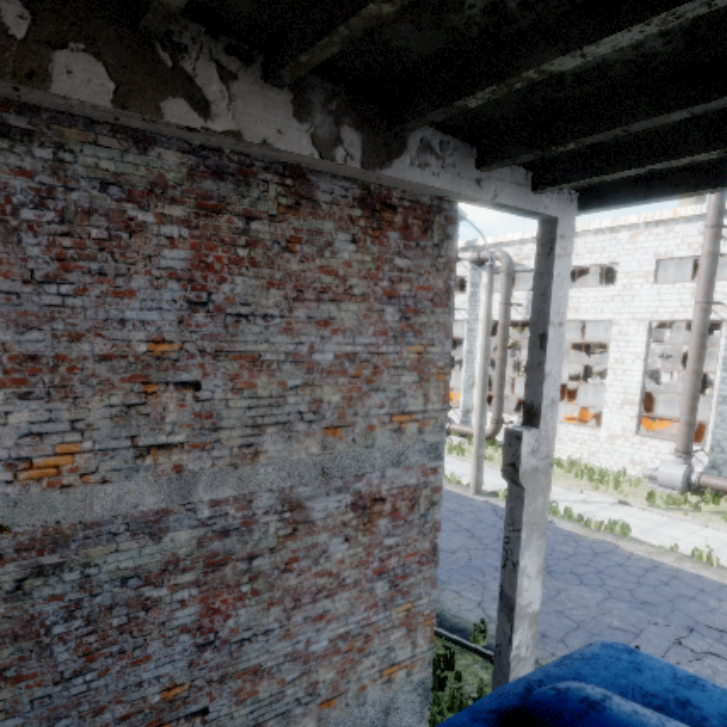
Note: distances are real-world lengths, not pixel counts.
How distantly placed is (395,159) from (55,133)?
294 centimetres

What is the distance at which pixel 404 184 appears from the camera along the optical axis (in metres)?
5.85

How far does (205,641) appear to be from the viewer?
539 centimetres

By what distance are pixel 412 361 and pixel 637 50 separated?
369cm

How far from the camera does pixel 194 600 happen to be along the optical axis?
17.4ft

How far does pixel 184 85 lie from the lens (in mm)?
4308

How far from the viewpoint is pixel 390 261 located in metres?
6.58

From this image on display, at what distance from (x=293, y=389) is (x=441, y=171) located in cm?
274

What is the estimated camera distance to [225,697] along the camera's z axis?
5558 mm

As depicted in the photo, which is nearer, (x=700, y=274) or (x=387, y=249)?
(x=387, y=249)

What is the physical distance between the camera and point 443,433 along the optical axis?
24.0 ft

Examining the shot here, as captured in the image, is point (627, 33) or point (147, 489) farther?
point (147, 489)

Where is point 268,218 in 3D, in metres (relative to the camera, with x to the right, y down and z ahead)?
(-0.95, -1.40, 5.60)

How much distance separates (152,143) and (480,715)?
5132 millimetres

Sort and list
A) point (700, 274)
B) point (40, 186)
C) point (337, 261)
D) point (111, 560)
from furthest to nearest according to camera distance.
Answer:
point (700, 274)
point (337, 261)
point (111, 560)
point (40, 186)

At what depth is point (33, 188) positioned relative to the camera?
438 cm

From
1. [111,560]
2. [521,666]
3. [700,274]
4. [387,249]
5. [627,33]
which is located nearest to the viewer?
[627,33]

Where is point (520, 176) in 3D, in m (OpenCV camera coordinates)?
(1.82, -2.14, 6.70)

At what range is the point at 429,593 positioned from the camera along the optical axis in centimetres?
739

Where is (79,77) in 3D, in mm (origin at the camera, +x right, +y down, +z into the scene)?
(-1912, -1891, 3882)

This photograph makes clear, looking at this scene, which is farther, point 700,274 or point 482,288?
point 482,288

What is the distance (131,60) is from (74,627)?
15.2 feet

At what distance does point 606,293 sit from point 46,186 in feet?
83.4
